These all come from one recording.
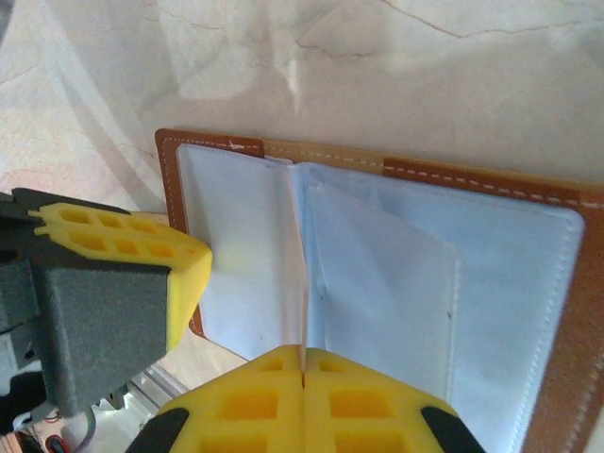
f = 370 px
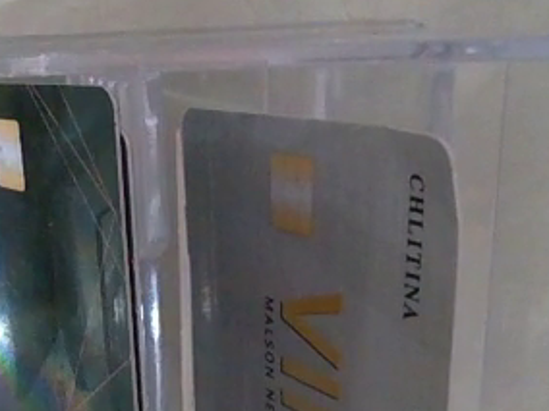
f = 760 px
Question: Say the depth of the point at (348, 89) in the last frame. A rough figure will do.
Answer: 6in

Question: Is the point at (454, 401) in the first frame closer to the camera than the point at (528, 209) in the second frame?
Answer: Yes

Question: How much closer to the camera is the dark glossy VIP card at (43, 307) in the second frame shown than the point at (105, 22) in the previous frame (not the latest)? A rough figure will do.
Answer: 2in

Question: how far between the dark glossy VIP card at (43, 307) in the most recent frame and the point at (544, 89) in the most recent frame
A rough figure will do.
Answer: 4in

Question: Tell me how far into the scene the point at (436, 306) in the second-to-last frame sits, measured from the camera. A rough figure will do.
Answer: 4in

